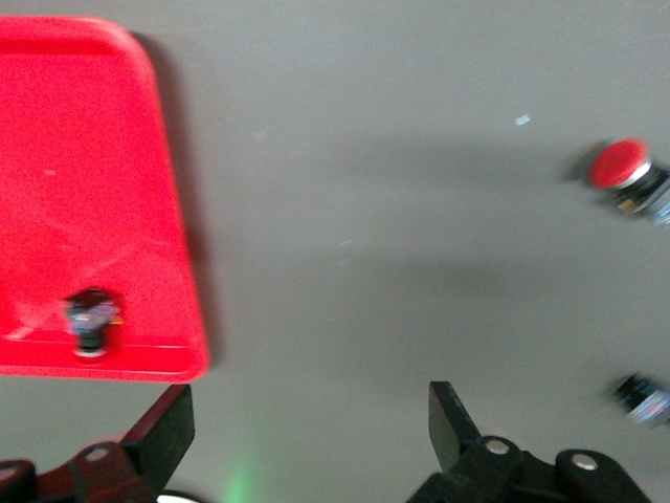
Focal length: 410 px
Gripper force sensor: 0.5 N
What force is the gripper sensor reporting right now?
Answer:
The gripper force sensor reads 0.5 N.
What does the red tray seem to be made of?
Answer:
It seems to be made of plastic.
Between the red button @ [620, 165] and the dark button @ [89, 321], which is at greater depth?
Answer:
Comparing how far the red button @ [620, 165] and the dark button @ [89, 321] are from the camera, the farther is the dark button.
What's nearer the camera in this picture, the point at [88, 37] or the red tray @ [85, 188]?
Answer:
In the comparison between the point at [88, 37] and the red tray @ [85, 188], the closer to the camera is the point at [88, 37].
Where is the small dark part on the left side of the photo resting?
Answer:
In the red tray
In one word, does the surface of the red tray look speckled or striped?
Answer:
Speckled
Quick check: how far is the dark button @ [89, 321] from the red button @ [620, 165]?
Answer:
The vector from the dark button @ [89, 321] to the red button @ [620, 165] has a length of 18.6 inches.
